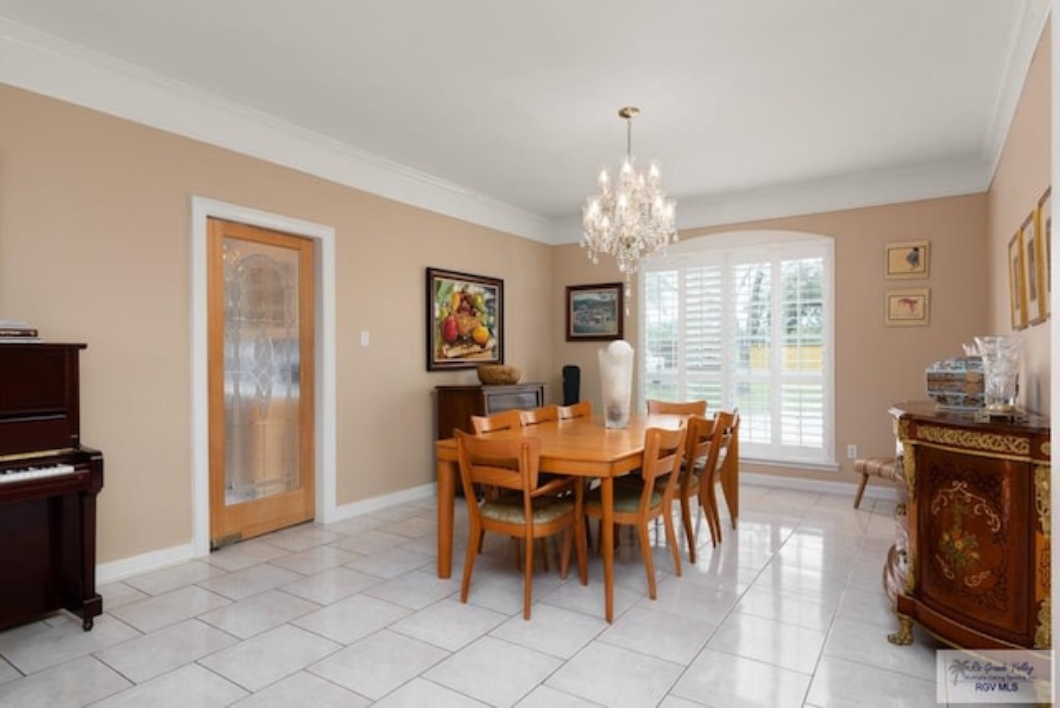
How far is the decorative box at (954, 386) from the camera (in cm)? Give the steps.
Edges: (925, 382), (984, 382)
Physical span ≈ 24.5 cm
Span in the image = 984 − 925 = 59 px
Focal length ≈ 600 px
Depth = focal length × physical span ÷ span in the image = 600 × 24.5 ÷ 59 = 249.2 cm
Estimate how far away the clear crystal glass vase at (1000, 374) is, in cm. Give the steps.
Edges: (997, 335), (1001, 413)
Physical span ≈ 30.4 cm
Span in the image = √((1001 − 997)² + (413 − 335)²) = 78 px
Depth = focal length × physical span ÷ span in the image = 600 × 30.4 ÷ 78 = 233.8 cm
